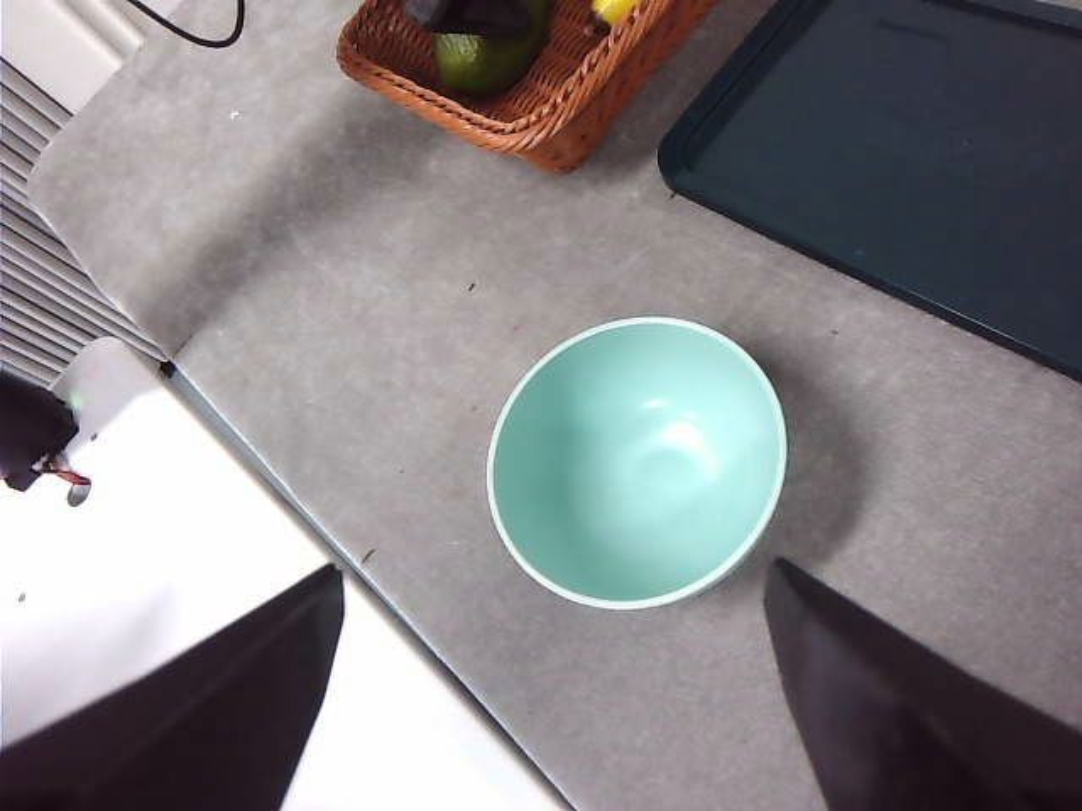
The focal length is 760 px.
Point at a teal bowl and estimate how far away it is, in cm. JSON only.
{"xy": [638, 462], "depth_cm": 34.8}
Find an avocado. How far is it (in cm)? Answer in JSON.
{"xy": [482, 58], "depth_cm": 45.1}
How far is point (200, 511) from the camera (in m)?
0.445
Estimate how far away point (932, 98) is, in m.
0.369
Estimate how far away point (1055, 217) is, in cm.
32.4
